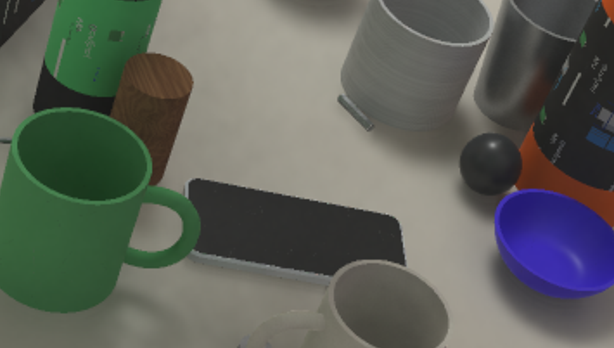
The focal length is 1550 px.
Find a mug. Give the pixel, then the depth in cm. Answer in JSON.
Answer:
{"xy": [66, 234], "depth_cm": 83.6}

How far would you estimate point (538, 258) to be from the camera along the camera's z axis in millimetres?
1036

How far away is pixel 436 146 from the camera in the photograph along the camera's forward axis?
1.101 meters

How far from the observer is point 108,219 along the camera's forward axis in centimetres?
83.6

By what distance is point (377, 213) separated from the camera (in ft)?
3.324

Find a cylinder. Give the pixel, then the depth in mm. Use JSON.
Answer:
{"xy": [153, 104], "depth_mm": 927}

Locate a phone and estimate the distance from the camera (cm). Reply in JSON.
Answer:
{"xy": [287, 232], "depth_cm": 97.3}

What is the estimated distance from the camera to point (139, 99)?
0.927m

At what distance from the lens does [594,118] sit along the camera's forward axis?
40.29 inches
